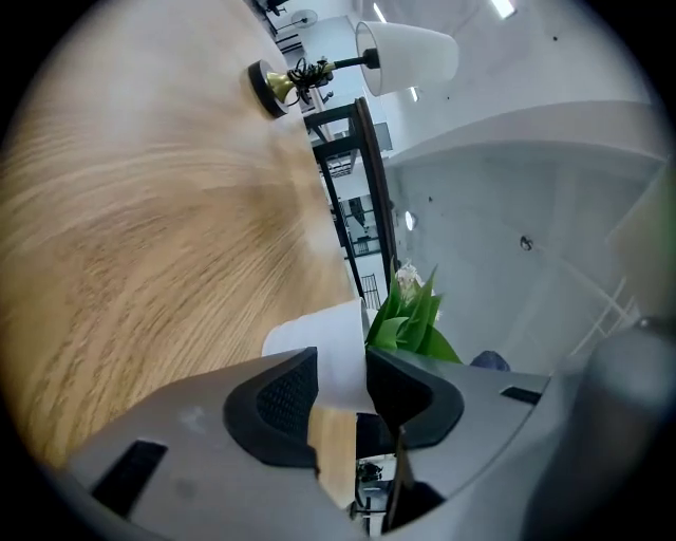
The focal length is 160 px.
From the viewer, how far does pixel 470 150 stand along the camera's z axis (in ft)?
3.928

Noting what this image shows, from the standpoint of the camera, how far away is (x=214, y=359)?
3.34 inches

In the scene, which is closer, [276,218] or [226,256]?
[226,256]

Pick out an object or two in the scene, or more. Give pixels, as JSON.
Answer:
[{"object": "white pot", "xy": [323, 337]}]

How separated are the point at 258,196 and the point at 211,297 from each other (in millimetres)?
138

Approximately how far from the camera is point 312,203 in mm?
404

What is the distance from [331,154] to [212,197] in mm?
661

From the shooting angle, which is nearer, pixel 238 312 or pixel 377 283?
pixel 238 312

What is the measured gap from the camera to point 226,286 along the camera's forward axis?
0.370ft

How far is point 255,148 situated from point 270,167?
41 millimetres

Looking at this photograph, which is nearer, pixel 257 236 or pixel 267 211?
pixel 257 236

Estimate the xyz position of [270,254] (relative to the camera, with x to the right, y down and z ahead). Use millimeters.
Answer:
(-87, -20, 186)

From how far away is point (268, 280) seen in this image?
172mm

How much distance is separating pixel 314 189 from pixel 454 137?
1.958m

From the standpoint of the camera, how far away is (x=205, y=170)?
0.100 m

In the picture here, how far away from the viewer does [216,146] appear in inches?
4.29

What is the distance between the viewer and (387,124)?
3.467 m

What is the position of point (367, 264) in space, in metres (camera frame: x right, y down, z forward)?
(1.169, -0.251, 7.277)
